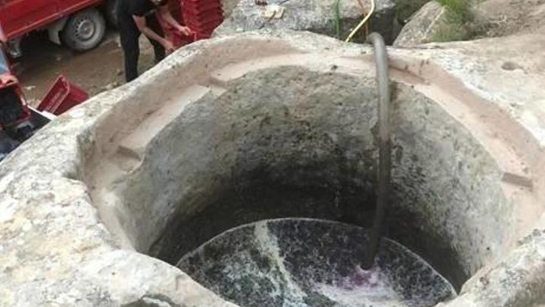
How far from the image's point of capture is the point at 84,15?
7.65 metres

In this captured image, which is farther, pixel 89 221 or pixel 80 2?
pixel 80 2

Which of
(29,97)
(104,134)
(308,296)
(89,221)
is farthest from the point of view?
(29,97)

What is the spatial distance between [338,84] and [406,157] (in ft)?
1.77

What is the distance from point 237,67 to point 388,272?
4.67ft

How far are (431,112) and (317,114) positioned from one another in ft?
2.29

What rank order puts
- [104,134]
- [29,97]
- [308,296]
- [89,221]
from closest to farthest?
1. [89,221]
2. [104,134]
3. [308,296]
4. [29,97]

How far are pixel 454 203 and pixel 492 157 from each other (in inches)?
20.8

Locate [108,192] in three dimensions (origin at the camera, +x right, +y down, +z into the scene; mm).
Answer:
(-722, 173, 3538)

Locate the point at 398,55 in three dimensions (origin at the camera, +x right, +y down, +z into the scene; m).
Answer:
(0.63, -0.49, 4.04)

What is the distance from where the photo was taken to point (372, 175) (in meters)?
4.56

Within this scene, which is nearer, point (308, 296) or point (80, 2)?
point (308, 296)

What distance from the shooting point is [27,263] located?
293 centimetres

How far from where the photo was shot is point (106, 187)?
11.7 ft

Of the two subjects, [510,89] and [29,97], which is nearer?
[510,89]

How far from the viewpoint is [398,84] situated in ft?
13.2

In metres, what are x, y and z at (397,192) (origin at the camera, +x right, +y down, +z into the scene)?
(0.70, 0.22, 4.50)

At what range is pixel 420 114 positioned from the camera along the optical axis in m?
4.00

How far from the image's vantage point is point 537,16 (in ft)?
16.2

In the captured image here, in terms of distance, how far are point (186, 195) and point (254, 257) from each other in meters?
0.58

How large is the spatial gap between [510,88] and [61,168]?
204 centimetres

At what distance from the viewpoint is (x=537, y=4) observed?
5152mm

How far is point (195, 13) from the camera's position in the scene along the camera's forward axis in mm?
6375
